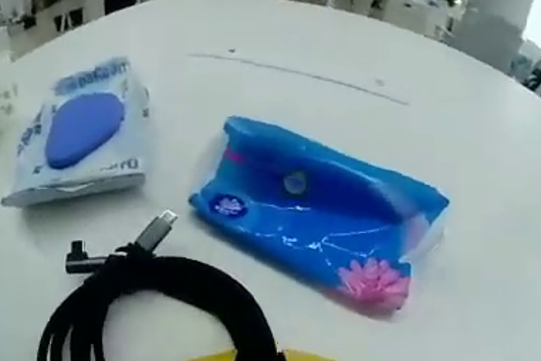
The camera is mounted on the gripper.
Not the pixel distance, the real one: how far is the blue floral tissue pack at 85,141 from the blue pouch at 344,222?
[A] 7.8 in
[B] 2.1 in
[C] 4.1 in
[A] 7.8 in

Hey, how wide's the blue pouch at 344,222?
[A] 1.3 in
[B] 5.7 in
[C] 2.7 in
[C] 2.7 in

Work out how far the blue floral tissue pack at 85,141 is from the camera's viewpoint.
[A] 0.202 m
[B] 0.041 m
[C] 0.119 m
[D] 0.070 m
[A] 0.202 m

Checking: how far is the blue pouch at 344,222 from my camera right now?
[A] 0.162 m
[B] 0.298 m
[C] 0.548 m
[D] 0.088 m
[A] 0.162 m

